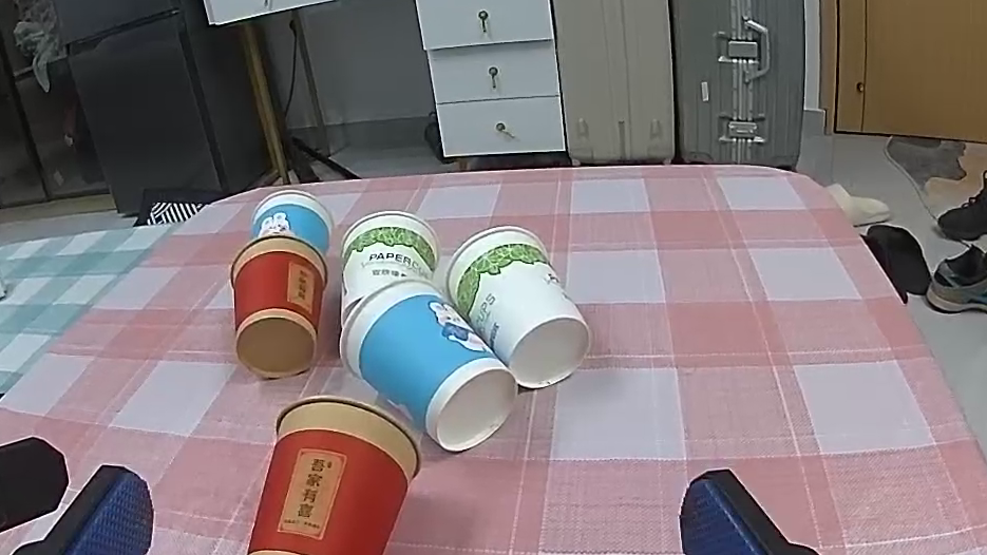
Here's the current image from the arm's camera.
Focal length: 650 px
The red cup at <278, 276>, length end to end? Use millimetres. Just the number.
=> 103
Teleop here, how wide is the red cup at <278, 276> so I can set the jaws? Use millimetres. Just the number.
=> 60
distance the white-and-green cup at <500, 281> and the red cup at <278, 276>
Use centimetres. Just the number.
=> 15.8
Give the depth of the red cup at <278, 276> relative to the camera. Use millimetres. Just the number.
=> 445
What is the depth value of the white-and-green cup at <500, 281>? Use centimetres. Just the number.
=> 38.6
